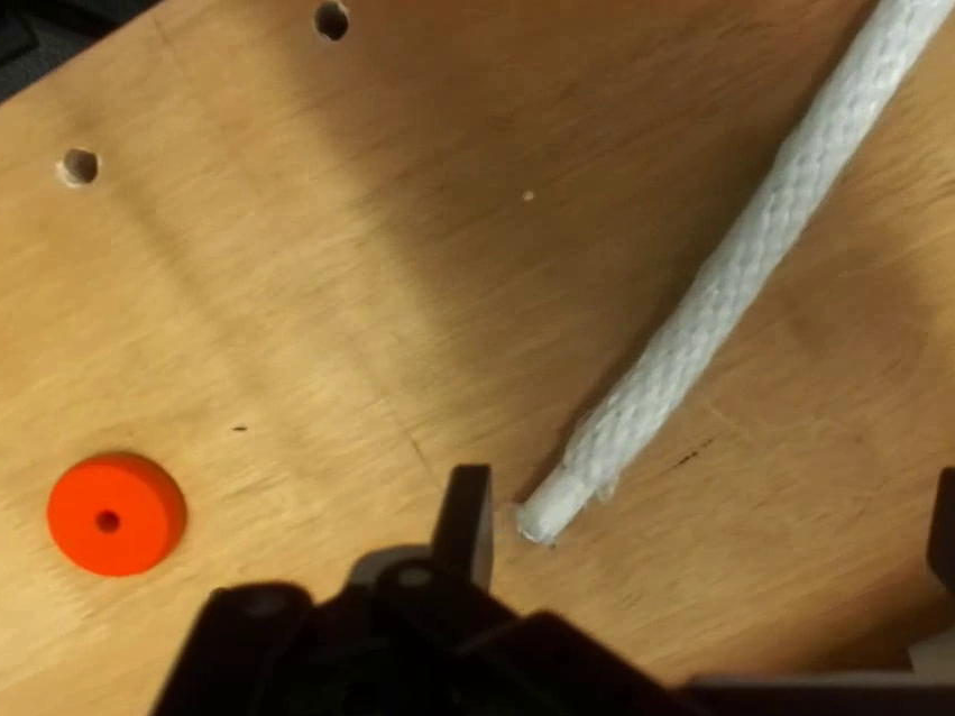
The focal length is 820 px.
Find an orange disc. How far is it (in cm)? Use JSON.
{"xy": [113, 506], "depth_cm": 24.2}
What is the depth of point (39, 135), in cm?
22.5
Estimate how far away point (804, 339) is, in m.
0.24
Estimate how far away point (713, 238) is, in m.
0.23
